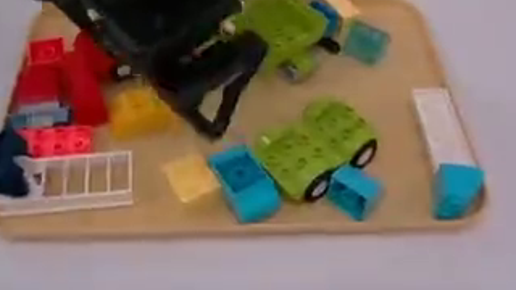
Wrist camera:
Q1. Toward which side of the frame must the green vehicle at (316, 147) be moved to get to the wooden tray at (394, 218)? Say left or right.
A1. right

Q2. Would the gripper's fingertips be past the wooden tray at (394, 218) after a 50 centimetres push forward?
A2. Yes.

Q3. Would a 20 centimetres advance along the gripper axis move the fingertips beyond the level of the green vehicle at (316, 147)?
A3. No.

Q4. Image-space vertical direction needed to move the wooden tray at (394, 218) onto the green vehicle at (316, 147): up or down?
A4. up

